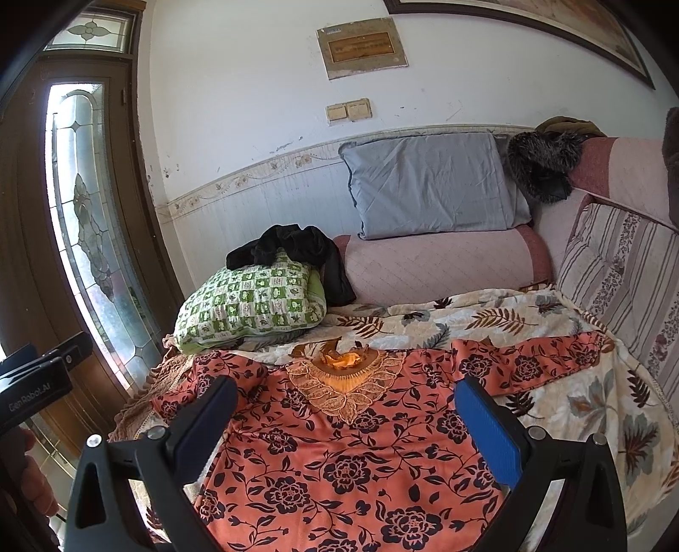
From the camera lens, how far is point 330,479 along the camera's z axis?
34.0 cm

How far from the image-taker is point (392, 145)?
0.786 metres

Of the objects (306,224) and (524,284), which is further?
(306,224)

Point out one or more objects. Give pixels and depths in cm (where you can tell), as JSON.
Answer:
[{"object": "dress", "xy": [340, 459], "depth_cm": 37.3}, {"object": "leaf-print blanket", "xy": [594, 408]}]

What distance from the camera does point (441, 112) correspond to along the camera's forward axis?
2.506 ft

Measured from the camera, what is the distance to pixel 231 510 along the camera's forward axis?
0.940 ft

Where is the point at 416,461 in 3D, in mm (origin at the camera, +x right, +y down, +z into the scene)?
(114, 255, 344)

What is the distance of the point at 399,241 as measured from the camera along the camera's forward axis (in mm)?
841

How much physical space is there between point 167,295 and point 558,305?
164.6 cm

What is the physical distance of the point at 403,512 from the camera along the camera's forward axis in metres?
0.261

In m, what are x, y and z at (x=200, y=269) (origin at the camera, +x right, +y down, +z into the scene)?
(-0.766, -0.160, 1.239)

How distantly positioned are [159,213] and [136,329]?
1.945 feet

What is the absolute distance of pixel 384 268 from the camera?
798mm

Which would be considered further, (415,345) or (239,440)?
(415,345)

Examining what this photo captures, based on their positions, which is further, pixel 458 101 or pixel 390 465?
pixel 458 101

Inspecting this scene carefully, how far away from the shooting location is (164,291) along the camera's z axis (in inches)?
43.46

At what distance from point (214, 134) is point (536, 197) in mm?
1385

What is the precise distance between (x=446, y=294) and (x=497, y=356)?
309 millimetres
